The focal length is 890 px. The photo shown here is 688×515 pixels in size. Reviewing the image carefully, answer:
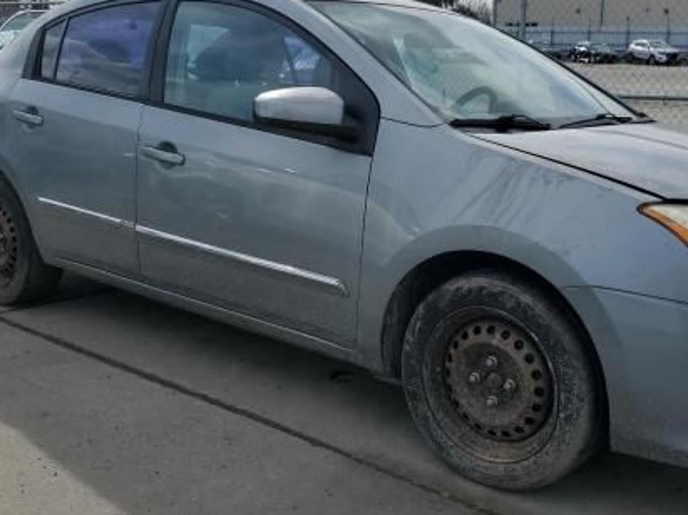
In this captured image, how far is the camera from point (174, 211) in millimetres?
3721

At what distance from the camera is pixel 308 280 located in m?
3.28

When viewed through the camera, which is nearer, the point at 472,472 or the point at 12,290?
the point at 472,472

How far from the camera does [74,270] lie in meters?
4.44

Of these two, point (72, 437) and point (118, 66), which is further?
point (118, 66)

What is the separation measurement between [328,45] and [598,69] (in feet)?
18.5

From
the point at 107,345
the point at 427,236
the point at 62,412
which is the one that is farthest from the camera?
the point at 107,345

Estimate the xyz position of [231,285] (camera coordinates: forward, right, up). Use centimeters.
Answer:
(359, -44, -11)

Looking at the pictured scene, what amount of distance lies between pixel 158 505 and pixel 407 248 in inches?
44.7

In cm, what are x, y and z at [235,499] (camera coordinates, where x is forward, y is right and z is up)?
(292, -34, -77)

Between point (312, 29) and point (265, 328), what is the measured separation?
118cm

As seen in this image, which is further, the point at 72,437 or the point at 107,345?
the point at 107,345

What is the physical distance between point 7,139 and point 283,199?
1.92m

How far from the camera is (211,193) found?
11.7 feet

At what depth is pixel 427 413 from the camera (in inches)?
121

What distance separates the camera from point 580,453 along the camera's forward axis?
2.73 metres

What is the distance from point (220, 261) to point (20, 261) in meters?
1.59

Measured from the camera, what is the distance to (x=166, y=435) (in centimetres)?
336

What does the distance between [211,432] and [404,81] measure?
58.3 inches

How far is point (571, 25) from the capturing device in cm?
1160

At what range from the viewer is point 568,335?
2654 mm

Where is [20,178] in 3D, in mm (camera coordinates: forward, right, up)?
(4493, -1571, 391)

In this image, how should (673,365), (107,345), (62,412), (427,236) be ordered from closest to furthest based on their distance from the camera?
1. (673,365)
2. (427,236)
3. (62,412)
4. (107,345)
